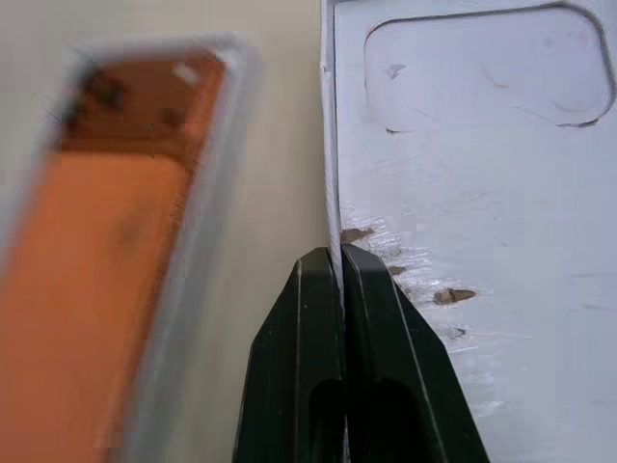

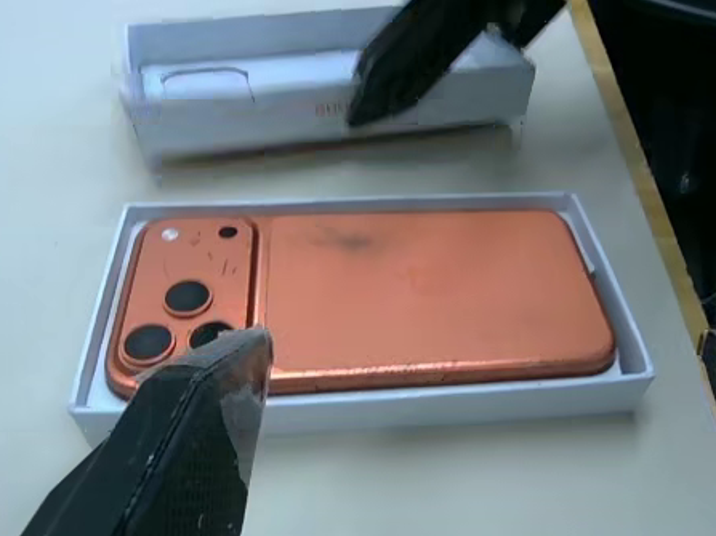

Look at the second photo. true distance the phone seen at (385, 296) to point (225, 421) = 13.7cm
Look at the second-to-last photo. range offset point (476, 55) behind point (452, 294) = 2.4cm
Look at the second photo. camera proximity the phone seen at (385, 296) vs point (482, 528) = Point (482, 528)
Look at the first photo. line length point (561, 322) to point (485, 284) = 2.0cm
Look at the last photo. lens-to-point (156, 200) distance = 26.3cm
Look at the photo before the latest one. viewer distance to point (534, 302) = 9.5cm
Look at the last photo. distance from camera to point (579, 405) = 19.5cm
